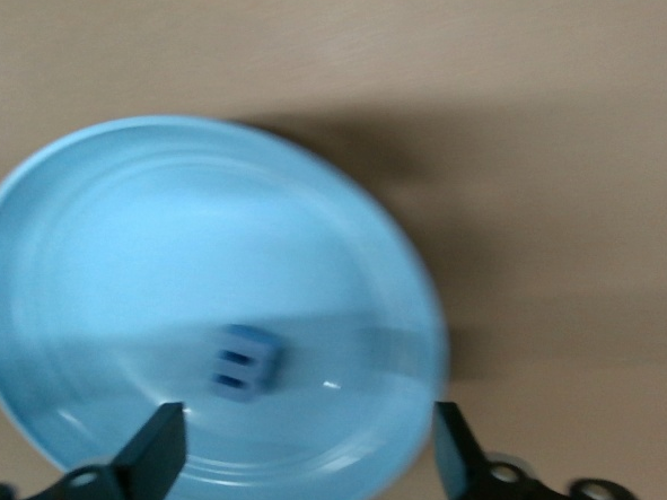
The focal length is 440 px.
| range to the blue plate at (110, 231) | 18 cm |
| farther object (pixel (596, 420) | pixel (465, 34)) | pixel (596, 420) |
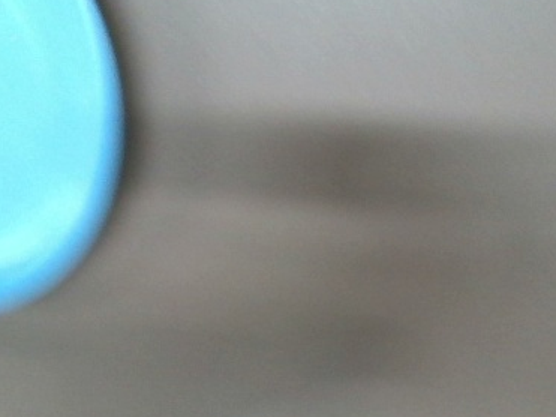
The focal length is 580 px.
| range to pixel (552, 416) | 27 cm |
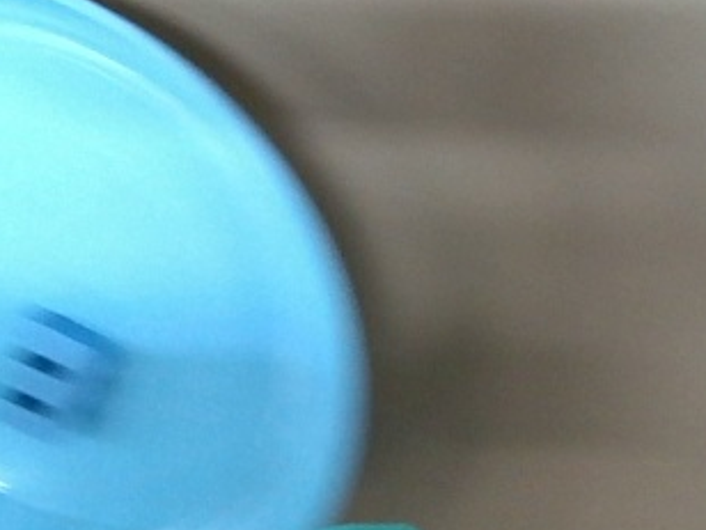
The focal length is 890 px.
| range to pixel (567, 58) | 21 cm |
